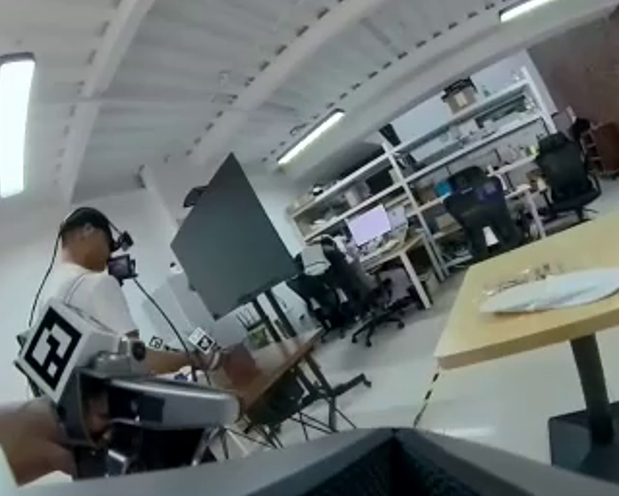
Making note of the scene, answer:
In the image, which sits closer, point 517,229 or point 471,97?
point 517,229

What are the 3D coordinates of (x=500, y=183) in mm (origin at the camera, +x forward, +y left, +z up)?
(1885, -1399, 537)

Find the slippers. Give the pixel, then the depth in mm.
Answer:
[556, 293], 409 mm

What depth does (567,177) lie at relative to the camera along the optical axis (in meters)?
2.24

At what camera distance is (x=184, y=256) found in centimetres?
226.3

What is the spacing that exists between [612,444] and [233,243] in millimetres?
1988

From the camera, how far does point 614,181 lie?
3.10m

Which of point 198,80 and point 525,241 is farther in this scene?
point 198,80

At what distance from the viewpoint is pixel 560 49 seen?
388.1 cm

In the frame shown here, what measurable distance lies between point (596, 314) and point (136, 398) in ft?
1.96

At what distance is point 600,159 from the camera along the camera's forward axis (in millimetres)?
3411

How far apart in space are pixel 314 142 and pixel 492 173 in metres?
2.77

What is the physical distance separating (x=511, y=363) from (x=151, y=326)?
3.02 metres

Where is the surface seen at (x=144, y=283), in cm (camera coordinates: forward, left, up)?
(287.0, 164.1, -31.3)

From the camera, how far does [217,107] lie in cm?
303.8

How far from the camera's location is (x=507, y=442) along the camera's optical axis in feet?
2.77

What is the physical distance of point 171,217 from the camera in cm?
329.1
